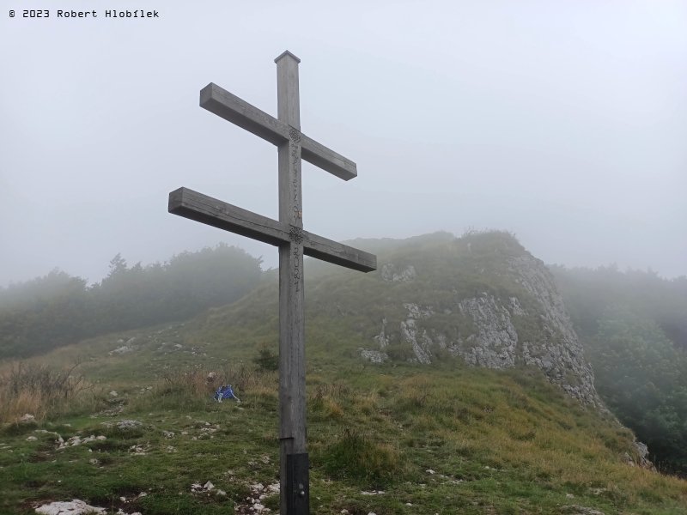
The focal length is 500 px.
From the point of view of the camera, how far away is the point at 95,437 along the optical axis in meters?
8.90

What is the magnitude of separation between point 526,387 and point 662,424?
805 centimetres

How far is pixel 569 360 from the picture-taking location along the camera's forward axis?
93.1 feet

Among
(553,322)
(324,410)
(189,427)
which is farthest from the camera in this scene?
(553,322)

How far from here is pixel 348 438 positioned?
9.49 m

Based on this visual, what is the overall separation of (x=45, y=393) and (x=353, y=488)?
28.0 feet

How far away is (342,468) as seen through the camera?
8938 mm

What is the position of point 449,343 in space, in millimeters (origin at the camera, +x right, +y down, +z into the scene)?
(5582, 4543, 26172)

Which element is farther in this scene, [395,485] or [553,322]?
[553,322]

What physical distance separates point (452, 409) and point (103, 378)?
13.9 meters

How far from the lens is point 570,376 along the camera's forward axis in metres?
26.3

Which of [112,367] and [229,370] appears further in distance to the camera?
[112,367]

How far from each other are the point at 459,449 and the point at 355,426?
106 inches

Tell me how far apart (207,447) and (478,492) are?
4803mm

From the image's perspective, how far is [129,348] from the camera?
28672 mm

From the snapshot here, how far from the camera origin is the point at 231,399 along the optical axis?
1373cm

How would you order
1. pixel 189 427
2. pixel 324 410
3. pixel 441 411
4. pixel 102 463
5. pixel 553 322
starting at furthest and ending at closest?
pixel 553 322
pixel 441 411
pixel 324 410
pixel 189 427
pixel 102 463

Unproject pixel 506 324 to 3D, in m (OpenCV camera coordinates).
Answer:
(9.30, 3.85, 28.41)

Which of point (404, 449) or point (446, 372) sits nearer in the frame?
point (404, 449)

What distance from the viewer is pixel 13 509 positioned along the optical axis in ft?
18.3

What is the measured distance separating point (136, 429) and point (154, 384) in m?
7.00

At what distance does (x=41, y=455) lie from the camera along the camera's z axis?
7.86 meters

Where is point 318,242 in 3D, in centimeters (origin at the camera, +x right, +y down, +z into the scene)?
(-30, -18, 591)
